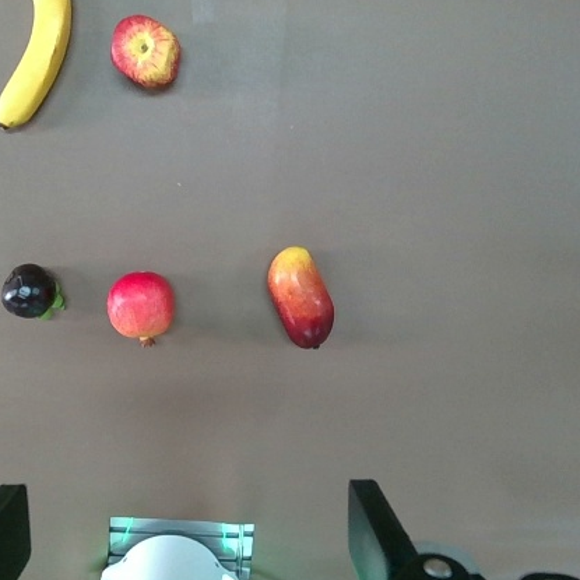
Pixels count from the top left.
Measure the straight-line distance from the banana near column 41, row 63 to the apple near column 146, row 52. 118 mm.
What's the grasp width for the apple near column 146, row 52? 73 mm.
